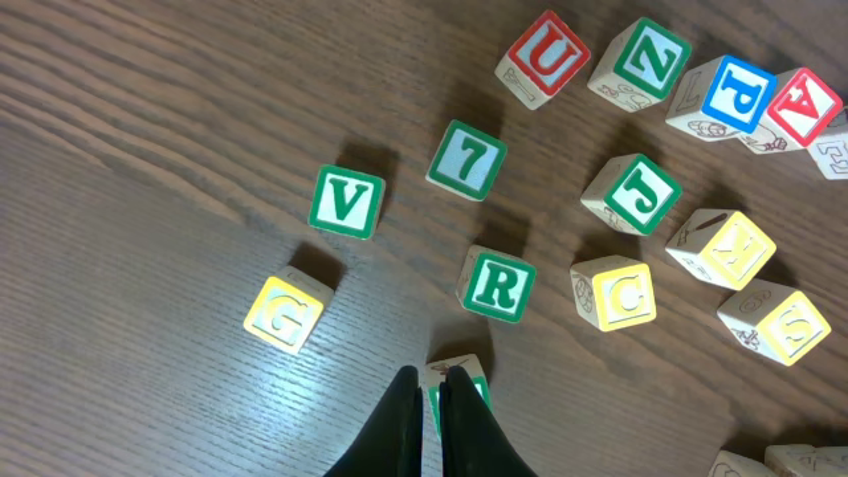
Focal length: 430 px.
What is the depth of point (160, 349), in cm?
23.5
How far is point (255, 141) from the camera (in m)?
0.226
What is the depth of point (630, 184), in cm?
20.7
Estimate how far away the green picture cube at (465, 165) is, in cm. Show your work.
True size ≈ 3.1 cm
Edges: (453, 192), (481, 132)
Size in the image = √((481 - 453)² + (192 - 132)²) = 66 px
Depth = focal length × true size / size in the image = 430 × 3.1 / 66 = 20.2 cm
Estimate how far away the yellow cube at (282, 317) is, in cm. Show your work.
True size ≈ 3.6 cm
Edges: (269, 342), (306, 276)
Size in the image = √((306 - 269)² + (342 - 276)²) = 76 px
Depth = focal length × true size / size in the image = 430 × 3.6 / 76 = 20.4 cm
